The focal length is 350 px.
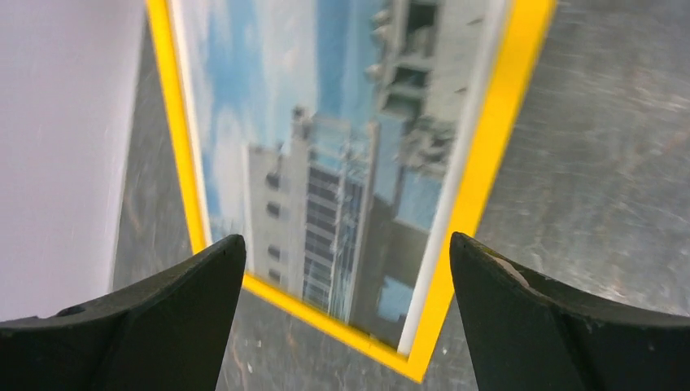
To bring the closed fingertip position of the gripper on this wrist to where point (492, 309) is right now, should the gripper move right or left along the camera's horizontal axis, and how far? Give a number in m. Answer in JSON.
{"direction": "right", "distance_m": 0.044}

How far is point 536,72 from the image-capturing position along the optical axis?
0.30 meters

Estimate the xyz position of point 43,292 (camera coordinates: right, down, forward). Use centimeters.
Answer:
(-49.3, 15.4, 56.0)

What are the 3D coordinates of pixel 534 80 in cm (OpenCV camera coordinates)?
(15.7, -9.9, 29.9)

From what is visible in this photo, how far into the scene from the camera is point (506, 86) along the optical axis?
0.708 feet

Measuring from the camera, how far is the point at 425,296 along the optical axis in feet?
1.13

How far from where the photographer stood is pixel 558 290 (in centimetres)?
8.7

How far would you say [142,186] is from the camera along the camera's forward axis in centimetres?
54.9

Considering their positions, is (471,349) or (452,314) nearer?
(471,349)

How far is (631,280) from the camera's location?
0.29 m

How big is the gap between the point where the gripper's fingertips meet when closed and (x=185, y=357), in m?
0.07

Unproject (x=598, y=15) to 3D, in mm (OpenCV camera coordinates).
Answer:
(194, -141, 272)

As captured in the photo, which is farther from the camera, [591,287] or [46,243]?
[46,243]

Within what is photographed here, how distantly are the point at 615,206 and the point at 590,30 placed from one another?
0.466ft

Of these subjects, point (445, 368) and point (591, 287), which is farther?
point (445, 368)

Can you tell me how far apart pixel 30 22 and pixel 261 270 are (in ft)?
1.33

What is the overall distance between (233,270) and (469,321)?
8.8 centimetres

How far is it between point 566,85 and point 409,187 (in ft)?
0.50

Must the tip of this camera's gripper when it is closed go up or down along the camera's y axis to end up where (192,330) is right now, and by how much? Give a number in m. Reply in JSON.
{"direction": "down", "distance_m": 0.019}

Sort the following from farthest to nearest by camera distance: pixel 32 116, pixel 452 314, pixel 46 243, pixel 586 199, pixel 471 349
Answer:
pixel 46 243 → pixel 32 116 → pixel 452 314 → pixel 586 199 → pixel 471 349

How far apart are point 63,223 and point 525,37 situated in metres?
0.66

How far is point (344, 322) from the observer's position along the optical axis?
40.7cm

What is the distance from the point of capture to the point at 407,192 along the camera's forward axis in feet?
1.06

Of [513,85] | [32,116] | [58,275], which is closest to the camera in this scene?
[513,85]

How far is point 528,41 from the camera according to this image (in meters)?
0.20

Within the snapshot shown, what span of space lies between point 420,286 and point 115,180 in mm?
523

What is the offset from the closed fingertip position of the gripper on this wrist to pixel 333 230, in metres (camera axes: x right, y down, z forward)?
(-0.017, 0.018, 0.228)
